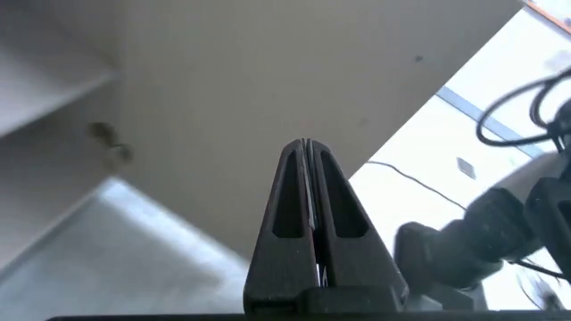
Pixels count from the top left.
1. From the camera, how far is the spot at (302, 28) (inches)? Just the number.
13.7
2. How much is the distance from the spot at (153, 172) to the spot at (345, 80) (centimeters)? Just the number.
41.9
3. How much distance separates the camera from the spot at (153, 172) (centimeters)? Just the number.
58.0
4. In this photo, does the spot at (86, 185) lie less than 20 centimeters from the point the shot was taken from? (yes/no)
No.
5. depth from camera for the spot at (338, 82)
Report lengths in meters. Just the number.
0.377
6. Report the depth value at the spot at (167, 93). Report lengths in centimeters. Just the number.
44.7
